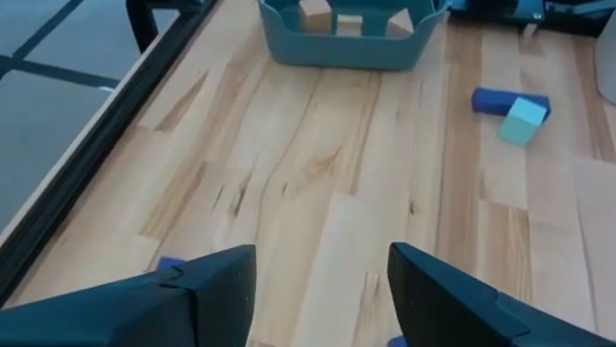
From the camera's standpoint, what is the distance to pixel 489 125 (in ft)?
1.41

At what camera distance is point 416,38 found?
430 millimetres

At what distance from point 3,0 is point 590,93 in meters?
2.67

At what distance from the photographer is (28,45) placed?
1.82 meters

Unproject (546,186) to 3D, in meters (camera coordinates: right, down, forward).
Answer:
(0.225, 0.013, 0.382)

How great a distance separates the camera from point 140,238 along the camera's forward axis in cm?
33.0

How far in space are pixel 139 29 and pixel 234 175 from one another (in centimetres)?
29.3

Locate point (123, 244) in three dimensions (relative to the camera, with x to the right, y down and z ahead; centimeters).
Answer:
(-15.9, 6.1, 32.6)

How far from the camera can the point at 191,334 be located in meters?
0.06

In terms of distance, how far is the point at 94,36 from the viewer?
1877 mm

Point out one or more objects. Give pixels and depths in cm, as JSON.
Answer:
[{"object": "black frame rail", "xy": [102, 131], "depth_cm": 38.2}]

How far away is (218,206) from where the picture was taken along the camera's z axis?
354 millimetres

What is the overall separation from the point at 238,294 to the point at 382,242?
0.27 m

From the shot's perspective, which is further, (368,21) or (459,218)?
(368,21)

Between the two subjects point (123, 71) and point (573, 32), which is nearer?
point (573, 32)

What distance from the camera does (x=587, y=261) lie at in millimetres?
336

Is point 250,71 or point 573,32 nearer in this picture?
point 250,71

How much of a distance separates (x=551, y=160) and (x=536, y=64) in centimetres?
15.0
